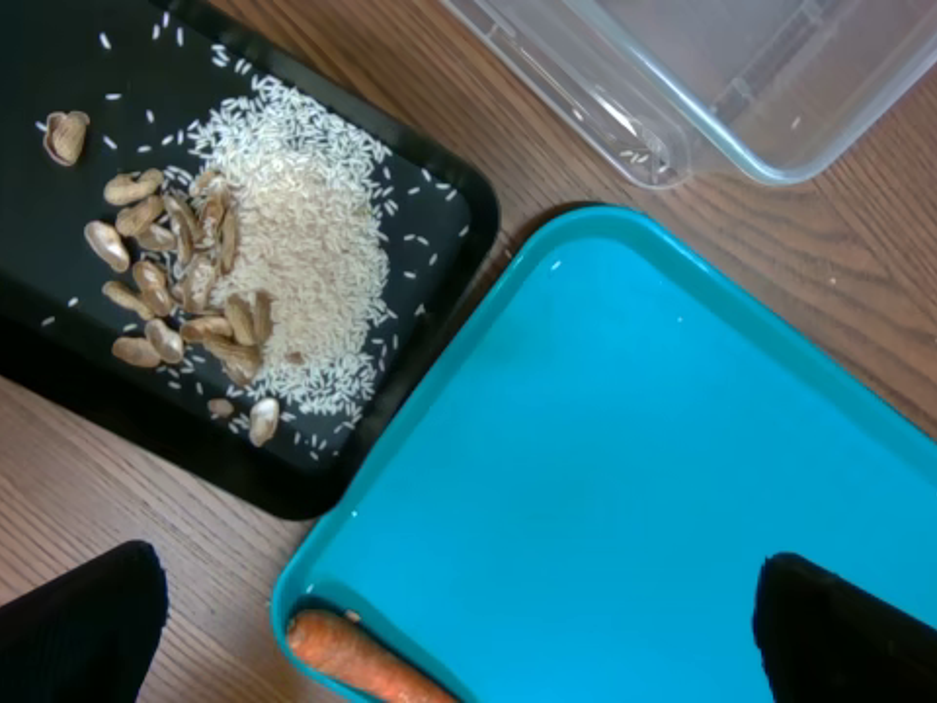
| lateral gap to the teal serving tray at 631,446 | Right: 9.1 cm. |
| range to the carrot at 332,645 from gripper tips | 27.5 cm. |
| gripper advance to level with the teal serving tray at 631,446 | 21.4 cm. |
